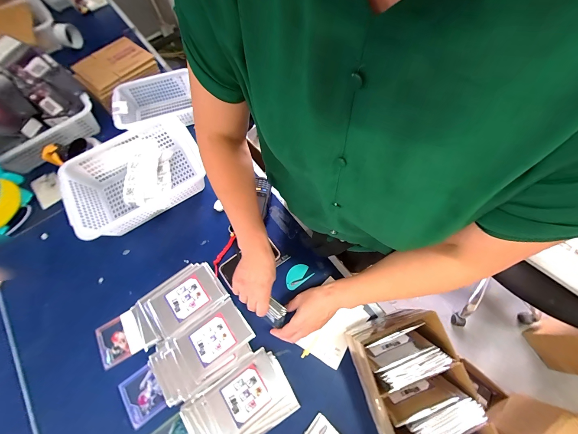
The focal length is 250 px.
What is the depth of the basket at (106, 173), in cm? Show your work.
Endpoints: (66, 212), (197, 147)
Real span ~ 41.9 cm
Span in pixels = sqrt((197 - 66)**2 + (212 - 147)**2) = 146 px
Depth = focal length * real span / span in pixels = 250 * 41.9 / 146 = 71.7 cm
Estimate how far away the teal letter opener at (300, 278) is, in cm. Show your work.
Endpoints: (285, 284), (309, 266)
Real span ~ 7.4 cm
Span in pixels = sqrt((309 - 285)**2 + (284 - 266)**2) = 30 px
Depth = focal length * real span / span in pixels = 250 * 7.4 / 30 = 61.7 cm
